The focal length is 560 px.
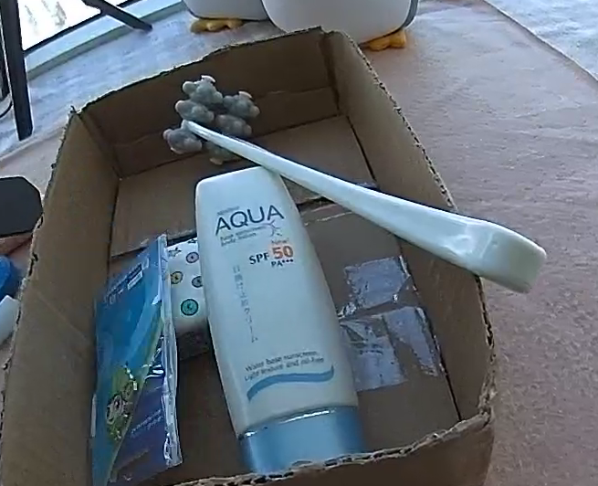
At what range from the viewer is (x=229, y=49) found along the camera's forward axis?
0.32m

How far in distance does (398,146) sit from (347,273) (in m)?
0.06

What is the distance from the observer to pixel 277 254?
21.5cm

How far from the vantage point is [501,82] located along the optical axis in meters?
0.36

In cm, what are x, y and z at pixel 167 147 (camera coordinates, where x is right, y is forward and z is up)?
(-8.3, 35.6, 6.4)

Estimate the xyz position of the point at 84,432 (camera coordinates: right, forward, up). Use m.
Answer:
(-0.094, 0.222, -0.080)

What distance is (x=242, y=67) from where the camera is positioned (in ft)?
1.09

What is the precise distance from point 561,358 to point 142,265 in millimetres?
190

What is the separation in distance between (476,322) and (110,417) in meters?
0.15

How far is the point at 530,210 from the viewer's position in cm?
27.6

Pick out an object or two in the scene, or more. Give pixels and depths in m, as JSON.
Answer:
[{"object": "cardboard box", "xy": [435, 193], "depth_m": 0.210}]

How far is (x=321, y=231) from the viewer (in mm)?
287

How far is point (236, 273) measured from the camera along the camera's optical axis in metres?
0.21

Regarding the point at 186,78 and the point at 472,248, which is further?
the point at 186,78

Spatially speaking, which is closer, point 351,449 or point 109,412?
point 351,449

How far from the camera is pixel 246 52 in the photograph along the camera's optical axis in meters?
0.33

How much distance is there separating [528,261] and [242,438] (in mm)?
112

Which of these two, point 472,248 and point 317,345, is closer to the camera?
point 472,248
